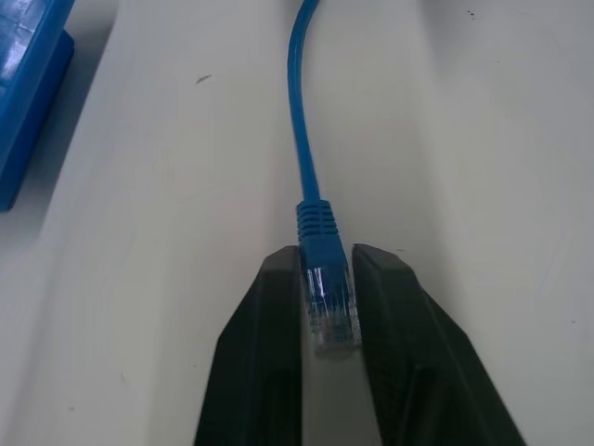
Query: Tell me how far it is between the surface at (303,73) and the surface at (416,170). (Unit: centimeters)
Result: 5.9 centimeters.
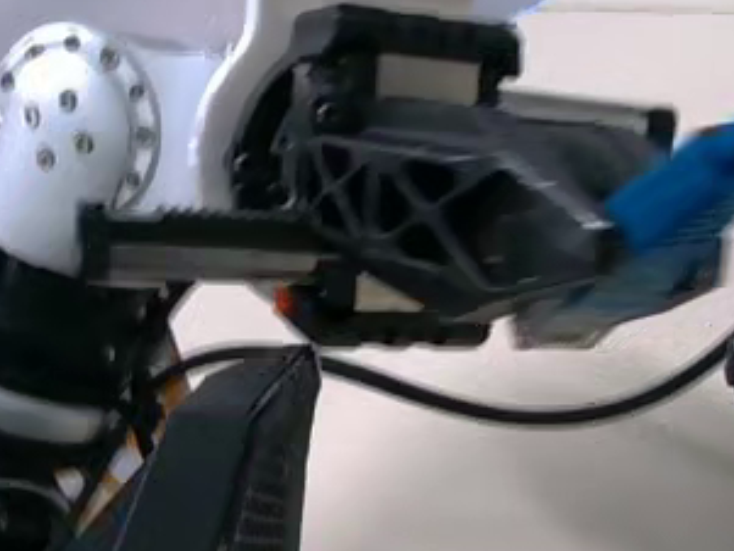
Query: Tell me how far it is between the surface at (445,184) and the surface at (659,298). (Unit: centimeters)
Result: 3.1 centimeters.
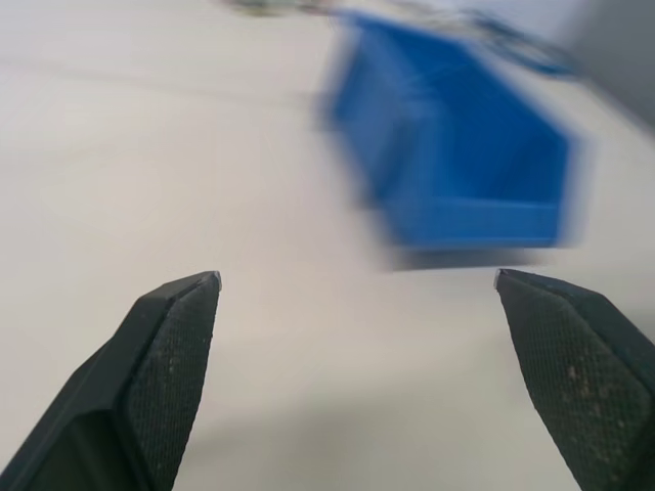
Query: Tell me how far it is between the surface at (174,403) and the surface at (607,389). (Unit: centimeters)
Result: 7.3 centimeters.
